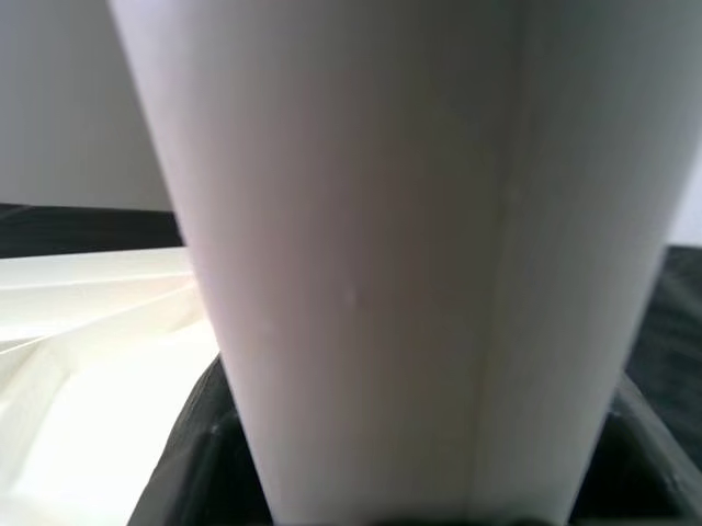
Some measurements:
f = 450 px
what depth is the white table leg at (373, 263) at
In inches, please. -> The depth is 1.8 inches.
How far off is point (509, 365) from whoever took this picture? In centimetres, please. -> It's 5.1 centimetres away.
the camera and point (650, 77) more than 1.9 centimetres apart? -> Yes.
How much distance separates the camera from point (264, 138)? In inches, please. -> I'd say 1.7 inches.
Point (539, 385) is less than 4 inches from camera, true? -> Yes.
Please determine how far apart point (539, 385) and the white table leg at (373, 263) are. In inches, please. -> Somewhere around 1.0 inches.
